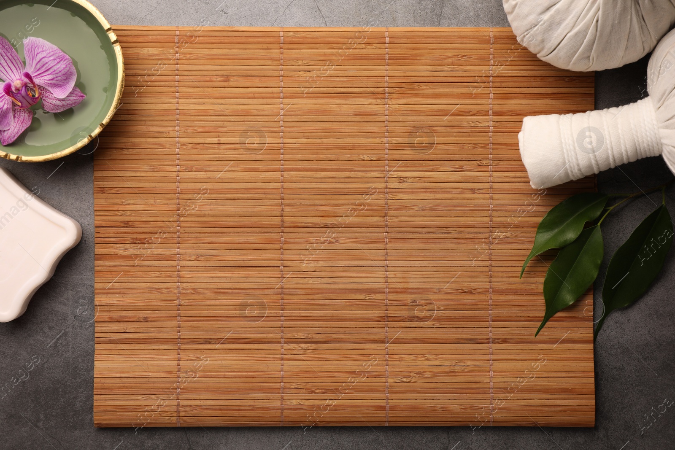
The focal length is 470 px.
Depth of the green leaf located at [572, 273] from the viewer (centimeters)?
28.3 cm.
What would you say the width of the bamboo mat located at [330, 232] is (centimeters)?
30.3 cm.
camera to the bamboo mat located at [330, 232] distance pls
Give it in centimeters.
28.8 cm.
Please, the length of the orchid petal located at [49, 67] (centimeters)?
3.8 cm.
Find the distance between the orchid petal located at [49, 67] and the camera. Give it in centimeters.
26.8 cm.
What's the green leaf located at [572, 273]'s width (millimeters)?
26 mm.
